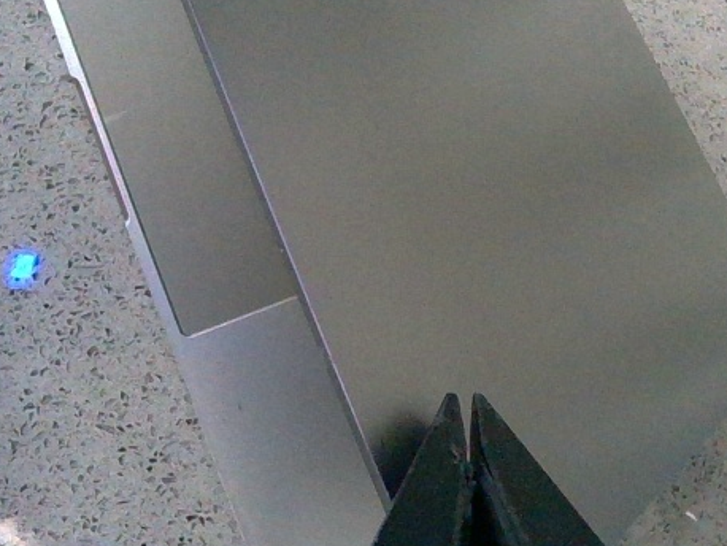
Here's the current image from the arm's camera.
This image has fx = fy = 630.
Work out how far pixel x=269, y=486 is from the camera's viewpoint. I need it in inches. Maybe 7.4 inches.
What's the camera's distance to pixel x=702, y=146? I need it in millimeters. Somewhere near 261 millimeters.
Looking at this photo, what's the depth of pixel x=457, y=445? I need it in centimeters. 8.5 centimeters or so.
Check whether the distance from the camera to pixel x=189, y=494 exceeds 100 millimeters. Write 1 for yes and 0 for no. 1
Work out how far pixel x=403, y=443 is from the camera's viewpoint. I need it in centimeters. 10.2 centimeters from the camera.
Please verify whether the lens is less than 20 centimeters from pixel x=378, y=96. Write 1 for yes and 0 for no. 1
